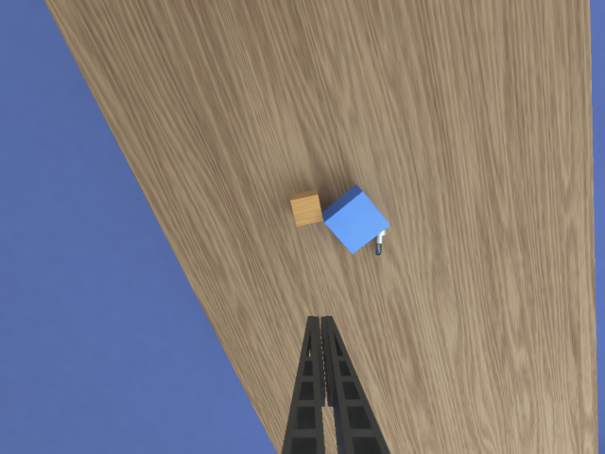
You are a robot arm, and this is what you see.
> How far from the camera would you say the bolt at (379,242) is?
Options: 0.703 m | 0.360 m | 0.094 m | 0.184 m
0.360 m
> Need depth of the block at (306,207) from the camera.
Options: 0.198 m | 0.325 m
0.325 m
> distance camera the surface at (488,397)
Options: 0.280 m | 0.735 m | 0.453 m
0.453 m
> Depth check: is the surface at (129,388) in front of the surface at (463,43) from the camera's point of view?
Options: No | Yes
No
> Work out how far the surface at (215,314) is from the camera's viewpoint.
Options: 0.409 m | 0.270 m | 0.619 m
0.409 m
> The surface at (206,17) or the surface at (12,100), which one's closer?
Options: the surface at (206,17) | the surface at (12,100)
the surface at (206,17)
